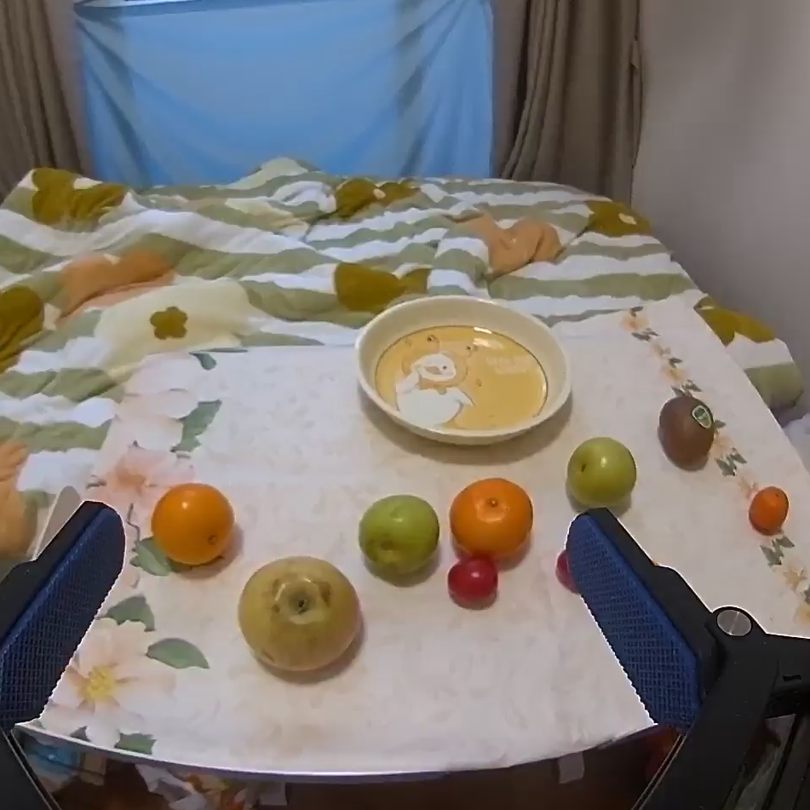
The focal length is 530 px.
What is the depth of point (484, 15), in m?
1.352
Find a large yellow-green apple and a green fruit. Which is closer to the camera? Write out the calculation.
Large yellow-green apple: at (297, 607), depth ≈ 26.8 cm
Green fruit: at (401, 530), depth ≈ 31.8 cm
Comparison: 26.8 < 31.8
Closer to the camera: large yellow-green apple
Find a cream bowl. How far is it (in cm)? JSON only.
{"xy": [444, 311], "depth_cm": 54.6}
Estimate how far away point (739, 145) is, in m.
0.872
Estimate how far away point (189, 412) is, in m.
0.473
